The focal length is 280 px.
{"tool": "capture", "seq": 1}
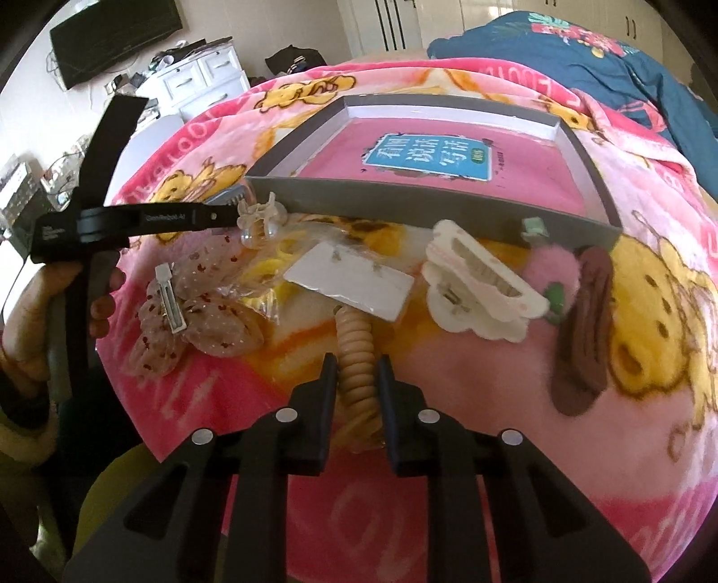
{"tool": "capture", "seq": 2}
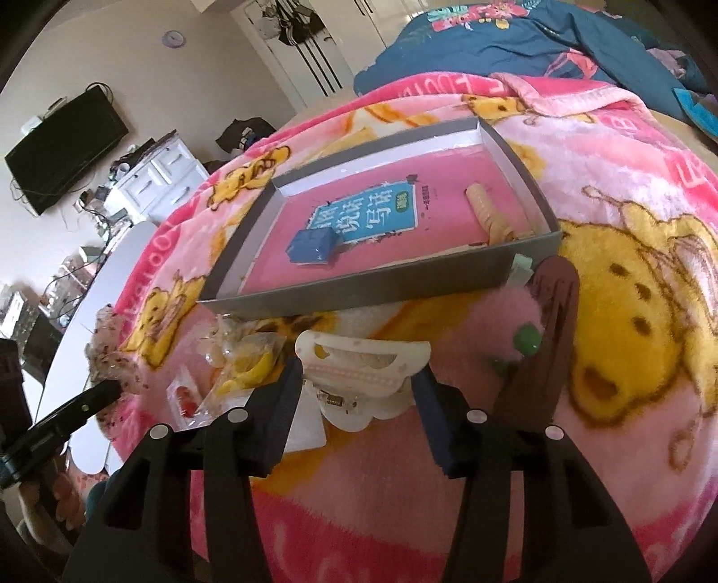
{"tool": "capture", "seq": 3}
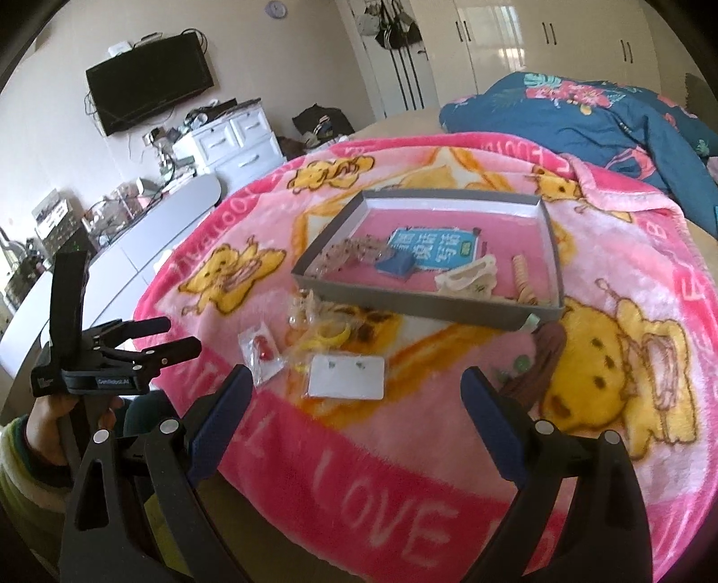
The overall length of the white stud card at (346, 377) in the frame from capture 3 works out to 2.7 in.
